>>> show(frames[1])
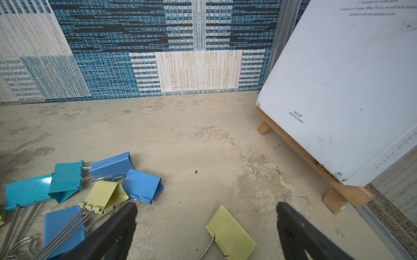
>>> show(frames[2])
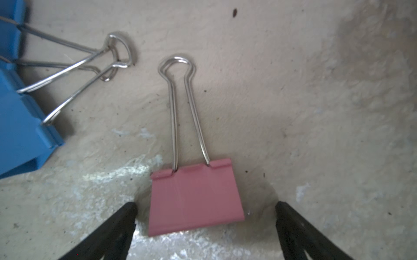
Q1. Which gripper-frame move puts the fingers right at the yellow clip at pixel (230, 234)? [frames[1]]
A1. The move is 1.1 in to the right, 3.9 in down and 1.7 in forward.

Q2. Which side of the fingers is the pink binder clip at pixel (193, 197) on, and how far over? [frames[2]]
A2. About 0.3 in to the left, I think.

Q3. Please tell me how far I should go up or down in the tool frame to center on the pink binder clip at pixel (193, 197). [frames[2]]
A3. 0.6 in up in the wrist view.

